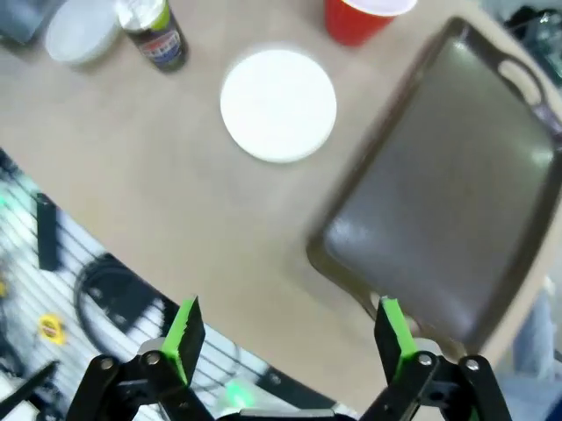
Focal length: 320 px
> Does the bowl measure less than 17 centimetres from side to side?
Yes.
> The tray — depth, in cm? Reply in plain English.
I'd estimate 35.8 centimetres.
